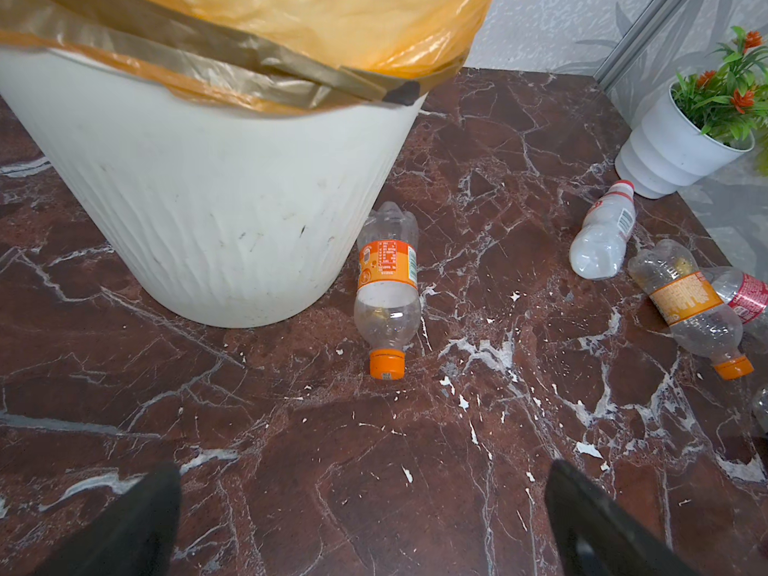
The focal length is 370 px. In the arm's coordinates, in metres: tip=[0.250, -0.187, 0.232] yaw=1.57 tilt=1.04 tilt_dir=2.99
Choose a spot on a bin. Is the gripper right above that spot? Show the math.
Bin: pixel (209, 204)
Spot straight below the gripper: (288, 503)
Error right in the image: about -0.063 m
Error up in the image: about 0.110 m
Image right, in the arm's axes = (cos(yaw), sin(yaw)) = (cos(1.57), sin(1.57)) = (0.001, 1.000)
Image up, in the arm's axes = (-sin(yaw), cos(yaw)) = (-1.000, 0.001)
Move = error right * image right + error up * image up = -0.063 * (0.001, 1.000) + 0.110 * (-1.000, 0.001) = (-0.110, -0.063) m
New position = tip + move = (0.250, -0.187) + (-0.110, -0.063) = (0.140, -0.250) m
Distance to move = sqrt((-0.110)^2 + (-0.063)^2) = 0.127 m
Lined up (within 0.02 m)? 0.127 >= 0.02, so no
